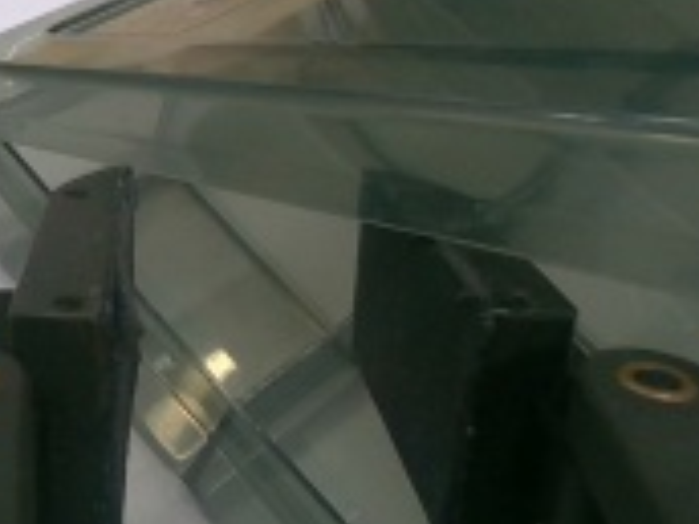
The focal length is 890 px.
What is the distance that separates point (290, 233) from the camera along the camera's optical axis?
0.633 feet

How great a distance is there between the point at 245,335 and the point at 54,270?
0.100 meters

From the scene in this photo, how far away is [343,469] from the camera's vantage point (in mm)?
174

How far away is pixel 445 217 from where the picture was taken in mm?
85

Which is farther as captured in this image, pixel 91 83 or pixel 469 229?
pixel 91 83

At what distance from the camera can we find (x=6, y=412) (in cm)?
6.7

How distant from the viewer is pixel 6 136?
0.136 meters

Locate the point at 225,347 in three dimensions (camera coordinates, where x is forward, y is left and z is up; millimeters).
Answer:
(179, 25, -17)

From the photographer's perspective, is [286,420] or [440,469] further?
[286,420]

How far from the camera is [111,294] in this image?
81 millimetres

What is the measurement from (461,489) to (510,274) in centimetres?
2.0

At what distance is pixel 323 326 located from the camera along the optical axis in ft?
0.613

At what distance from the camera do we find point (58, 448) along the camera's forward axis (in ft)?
0.250

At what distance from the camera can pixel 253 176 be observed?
9.7 centimetres

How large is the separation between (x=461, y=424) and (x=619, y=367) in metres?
0.014

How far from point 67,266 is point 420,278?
0.036 m

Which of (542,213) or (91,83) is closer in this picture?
(542,213)

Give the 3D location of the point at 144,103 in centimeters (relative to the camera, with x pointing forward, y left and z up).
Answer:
(10.2, 2.4, 1.9)

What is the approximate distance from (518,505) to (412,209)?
0.095 ft

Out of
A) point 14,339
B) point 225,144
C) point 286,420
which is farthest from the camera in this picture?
point 286,420

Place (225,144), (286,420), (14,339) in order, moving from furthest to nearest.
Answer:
(286,420) → (225,144) → (14,339)

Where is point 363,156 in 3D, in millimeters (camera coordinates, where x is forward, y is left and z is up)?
(87, -1, 10)
